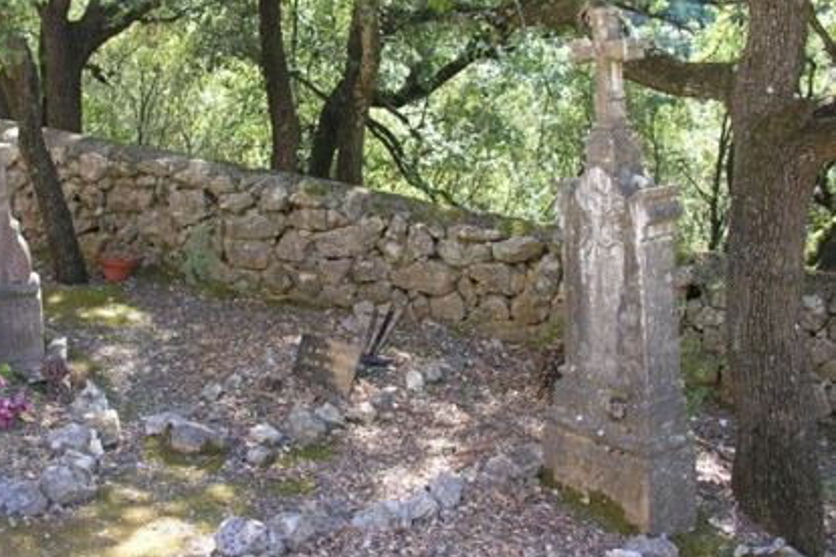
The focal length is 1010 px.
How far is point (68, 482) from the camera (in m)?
5.20
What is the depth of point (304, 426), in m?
6.24
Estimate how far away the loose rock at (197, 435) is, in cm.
602.7
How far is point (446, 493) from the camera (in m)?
5.26
